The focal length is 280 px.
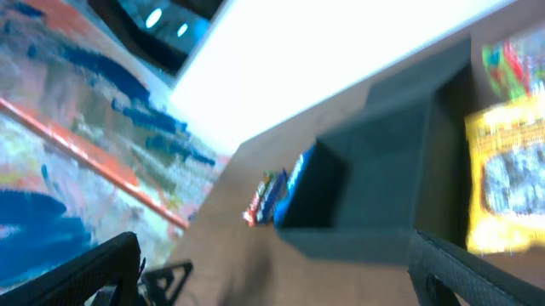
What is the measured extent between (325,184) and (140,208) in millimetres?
956

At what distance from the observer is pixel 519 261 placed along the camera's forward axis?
0.225m

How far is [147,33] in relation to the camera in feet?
3.545

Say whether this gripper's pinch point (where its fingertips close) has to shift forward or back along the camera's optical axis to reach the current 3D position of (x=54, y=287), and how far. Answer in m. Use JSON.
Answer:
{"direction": "back", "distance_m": 0.034}

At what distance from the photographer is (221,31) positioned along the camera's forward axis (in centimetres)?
83.2

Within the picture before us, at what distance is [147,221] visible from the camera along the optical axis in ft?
3.774

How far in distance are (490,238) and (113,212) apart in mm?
1189

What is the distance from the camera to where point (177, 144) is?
1.277m

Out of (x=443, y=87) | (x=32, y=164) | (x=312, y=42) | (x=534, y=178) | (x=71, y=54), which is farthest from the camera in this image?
(x=71, y=54)

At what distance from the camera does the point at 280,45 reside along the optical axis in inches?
30.09

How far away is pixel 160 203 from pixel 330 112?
864mm

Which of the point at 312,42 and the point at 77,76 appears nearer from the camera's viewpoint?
the point at 312,42

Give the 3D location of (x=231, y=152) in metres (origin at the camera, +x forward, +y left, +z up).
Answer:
(1.350, 0.189, -0.004)

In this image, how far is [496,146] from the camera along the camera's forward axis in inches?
10.79

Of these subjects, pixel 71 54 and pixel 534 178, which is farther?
pixel 71 54

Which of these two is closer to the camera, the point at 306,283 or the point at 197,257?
the point at 306,283

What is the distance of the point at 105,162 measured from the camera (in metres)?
1.104

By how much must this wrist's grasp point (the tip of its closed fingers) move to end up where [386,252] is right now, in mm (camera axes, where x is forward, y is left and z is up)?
(178, -116, -66)

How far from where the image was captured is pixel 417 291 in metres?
0.088

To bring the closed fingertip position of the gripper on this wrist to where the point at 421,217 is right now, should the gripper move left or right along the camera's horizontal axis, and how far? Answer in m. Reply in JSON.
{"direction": "right", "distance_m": 0.132}

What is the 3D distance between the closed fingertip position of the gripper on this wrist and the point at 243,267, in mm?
484

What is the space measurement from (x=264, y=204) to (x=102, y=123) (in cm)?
89.3

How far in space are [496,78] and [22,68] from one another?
1379 millimetres

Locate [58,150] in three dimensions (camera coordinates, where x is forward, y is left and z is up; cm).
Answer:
(102.4, 79.2, 0.7)

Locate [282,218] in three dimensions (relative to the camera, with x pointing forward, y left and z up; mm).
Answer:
(392, -17, -95)

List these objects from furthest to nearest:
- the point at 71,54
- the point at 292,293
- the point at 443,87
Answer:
the point at 71,54, the point at 292,293, the point at 443,87

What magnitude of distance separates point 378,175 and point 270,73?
54.7 centimetres
